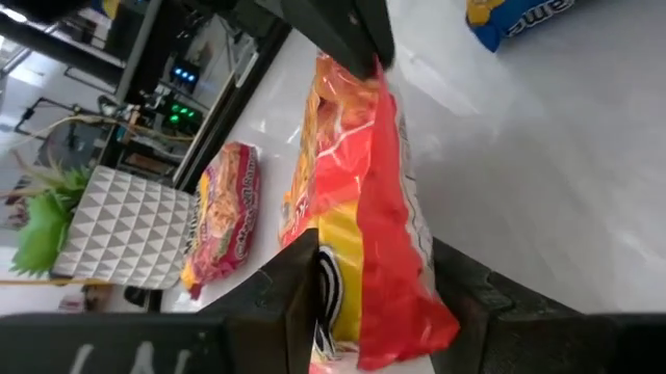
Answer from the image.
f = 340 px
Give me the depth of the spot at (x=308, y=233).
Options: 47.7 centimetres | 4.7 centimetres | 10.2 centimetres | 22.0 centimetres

10.2 centimetres

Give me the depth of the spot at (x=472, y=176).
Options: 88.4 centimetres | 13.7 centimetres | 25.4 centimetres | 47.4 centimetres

13.7 centimetres

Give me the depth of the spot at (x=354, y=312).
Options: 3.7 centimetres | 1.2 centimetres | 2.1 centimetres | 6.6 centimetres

6.6 centimetres

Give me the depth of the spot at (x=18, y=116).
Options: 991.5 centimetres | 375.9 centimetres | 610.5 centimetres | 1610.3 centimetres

375.9 centimetres

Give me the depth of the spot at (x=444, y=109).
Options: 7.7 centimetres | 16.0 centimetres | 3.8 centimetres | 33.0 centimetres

16.0 centimetres

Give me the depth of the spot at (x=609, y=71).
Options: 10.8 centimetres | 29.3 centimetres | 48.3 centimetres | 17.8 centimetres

10.8 centimetres

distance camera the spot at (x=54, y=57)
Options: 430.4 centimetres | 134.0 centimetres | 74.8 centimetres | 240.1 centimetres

74.8 centimetres

